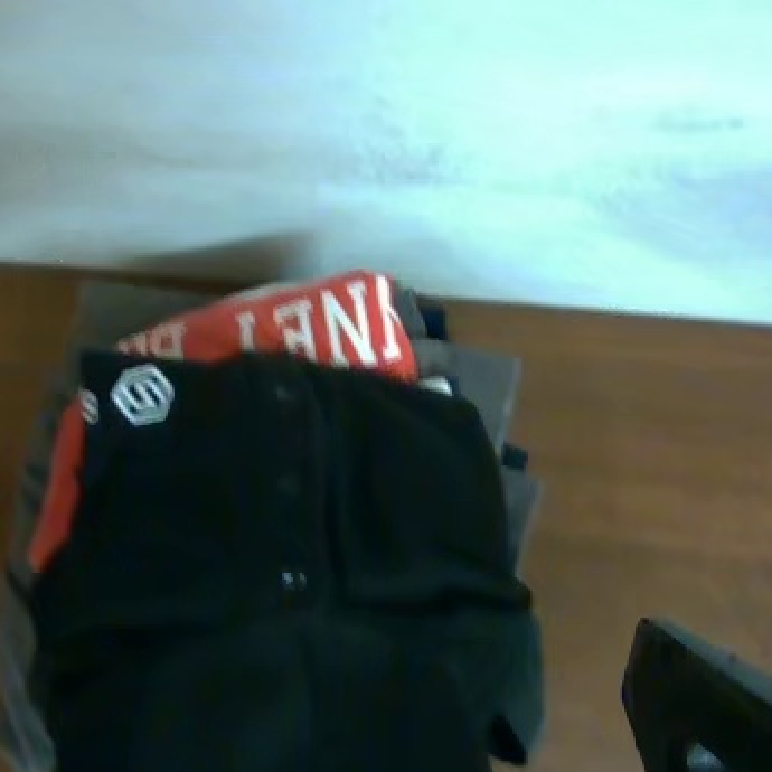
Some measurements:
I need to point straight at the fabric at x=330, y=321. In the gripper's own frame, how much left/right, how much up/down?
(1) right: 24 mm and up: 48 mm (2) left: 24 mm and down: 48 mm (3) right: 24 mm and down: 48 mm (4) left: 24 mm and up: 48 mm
(3)
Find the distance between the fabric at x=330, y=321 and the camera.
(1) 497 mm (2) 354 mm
(2)
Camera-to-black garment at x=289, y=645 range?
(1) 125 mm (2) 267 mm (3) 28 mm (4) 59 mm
(2)
